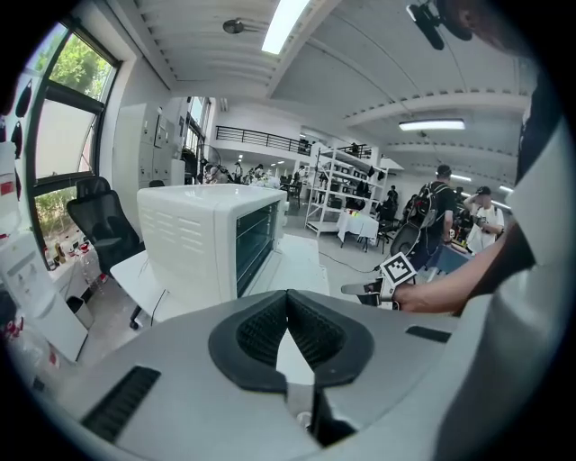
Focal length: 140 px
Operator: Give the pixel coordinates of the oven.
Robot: column 202, row 242
